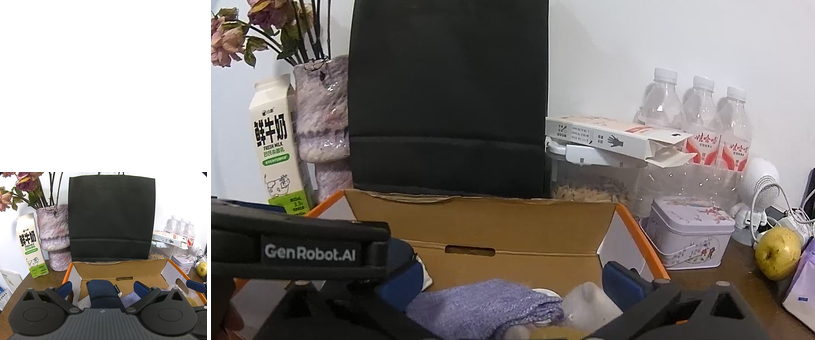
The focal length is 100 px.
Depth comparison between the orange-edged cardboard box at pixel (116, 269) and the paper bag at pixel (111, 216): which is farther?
The orange-edged cardboard box
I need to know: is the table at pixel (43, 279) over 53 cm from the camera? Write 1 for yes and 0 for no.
0
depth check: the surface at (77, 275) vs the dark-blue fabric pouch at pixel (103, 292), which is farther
The surface at (77, 275)
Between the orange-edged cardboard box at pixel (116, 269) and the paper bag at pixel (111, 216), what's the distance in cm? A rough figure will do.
Around 16 cm
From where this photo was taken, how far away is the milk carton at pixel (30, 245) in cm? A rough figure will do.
Around 26 cm
